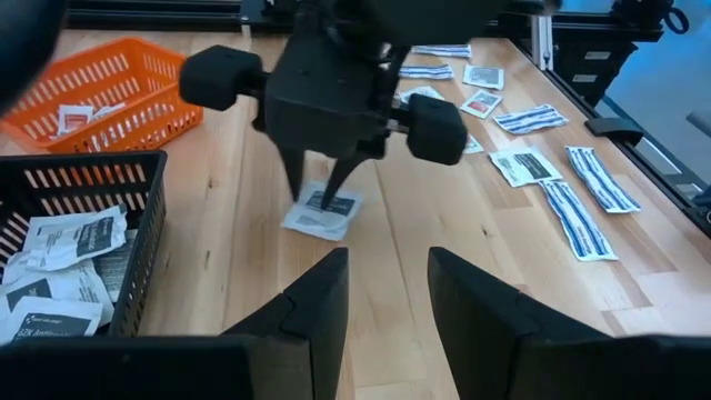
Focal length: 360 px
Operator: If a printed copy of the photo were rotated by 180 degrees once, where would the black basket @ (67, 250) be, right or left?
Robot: Right.
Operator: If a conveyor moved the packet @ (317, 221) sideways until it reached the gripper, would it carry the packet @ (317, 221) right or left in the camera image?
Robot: Right.
